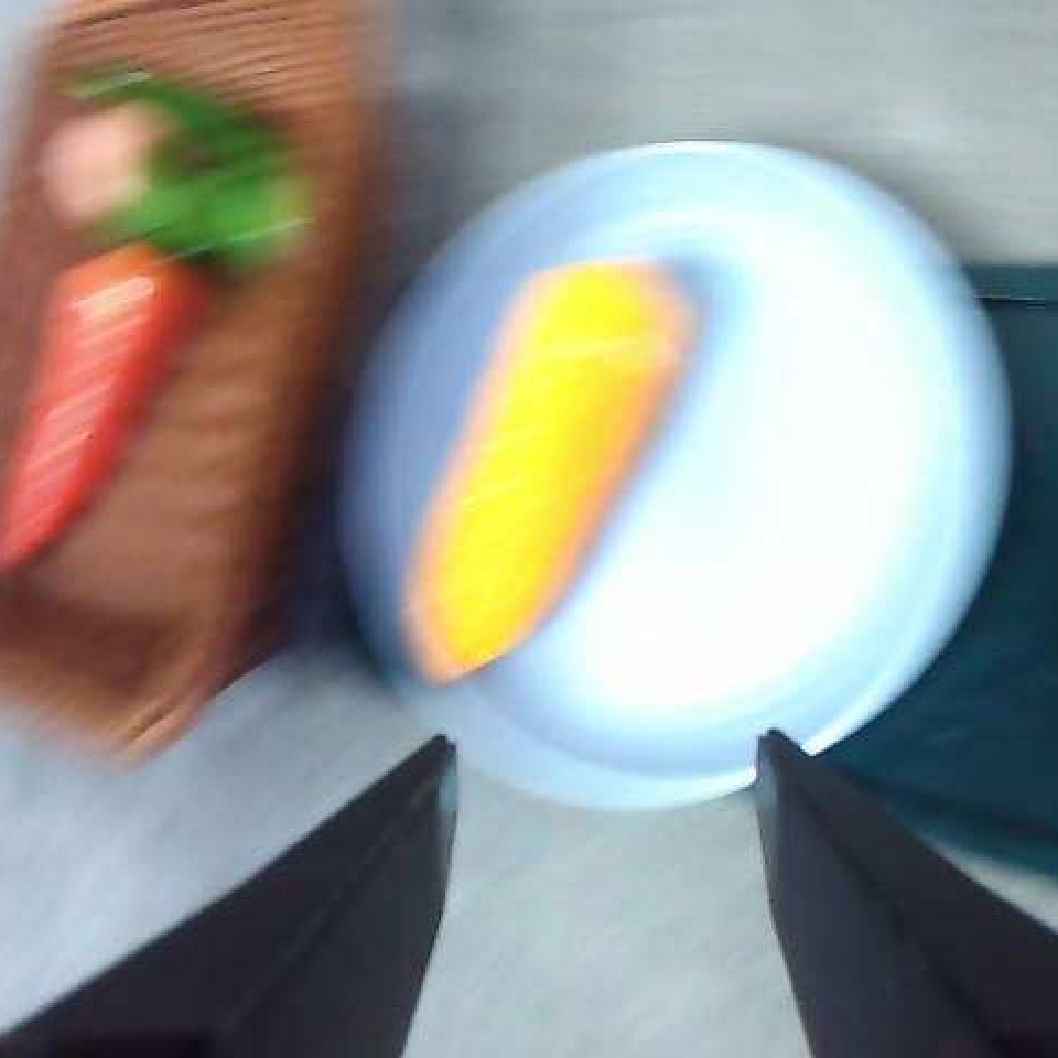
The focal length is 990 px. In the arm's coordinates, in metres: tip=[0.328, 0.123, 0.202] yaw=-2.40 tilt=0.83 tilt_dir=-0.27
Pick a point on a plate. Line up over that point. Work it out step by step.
Plate: at (794, 545)
Spot straight below the gripper: (917, 811)
Error right in the image ≈ -0.027 m
Error up in the image ≈ 0.073 m
Image right, in the arm's axes = (cos(yaw), sin(yaw)) = (cos(-2.40), sin(-2.40)) = (-0.737, -0.675)
Image up, in the arm's axes = (-sin(yaw), cos(yaw)) = (0.675, -0.737)
Move = error right * image right + error up * image up = -0.027 * (-0.737, -0.675) + 0.073 * (0.675, -0.737) = (0.069, -0.036) m
Target = tip + move = (0.328, 0.123) + (0.069, -0.036) = (0.397, 0.087) m
Distance to move = sqrt(0.069^2 + (-0.036)^2) = 0.078 m
Lined up already (within 0.02 m)? 0.078 >= 0.02, so no
